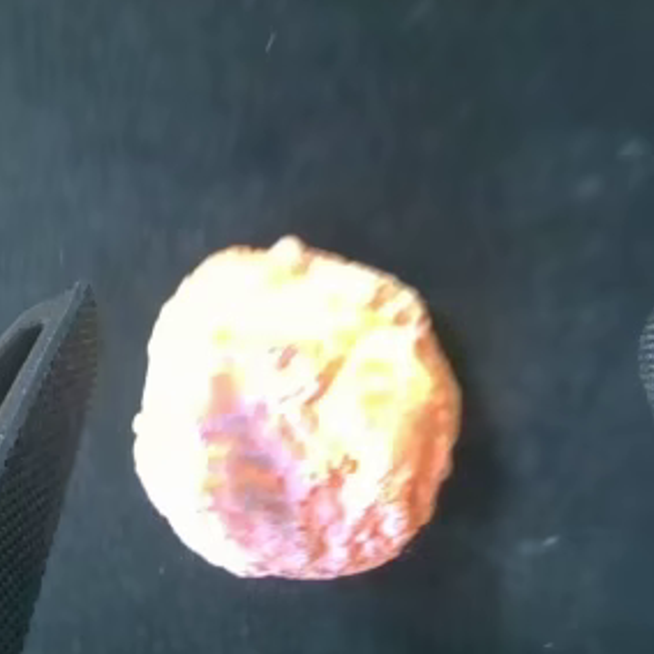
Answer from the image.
[INFO] the bun width (real): 6.9 cm
[INFO] sensor-to-bun distance: 14.9 cm
